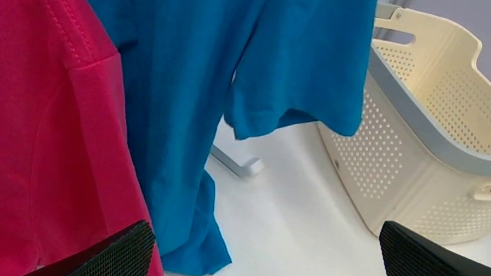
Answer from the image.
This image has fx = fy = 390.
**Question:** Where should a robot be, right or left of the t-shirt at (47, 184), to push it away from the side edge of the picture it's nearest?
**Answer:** left

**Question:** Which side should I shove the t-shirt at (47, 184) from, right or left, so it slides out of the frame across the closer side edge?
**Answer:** right

